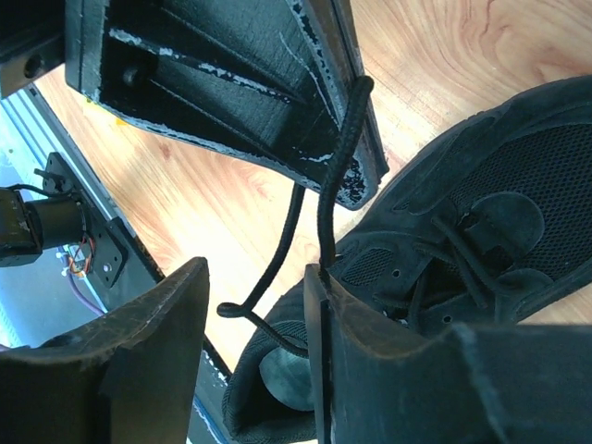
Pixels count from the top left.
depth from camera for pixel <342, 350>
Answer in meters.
0.065 m
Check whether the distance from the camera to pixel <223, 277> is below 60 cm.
yes
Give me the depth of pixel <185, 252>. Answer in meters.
0.408 m
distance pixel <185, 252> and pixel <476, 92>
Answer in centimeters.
30.0 cm
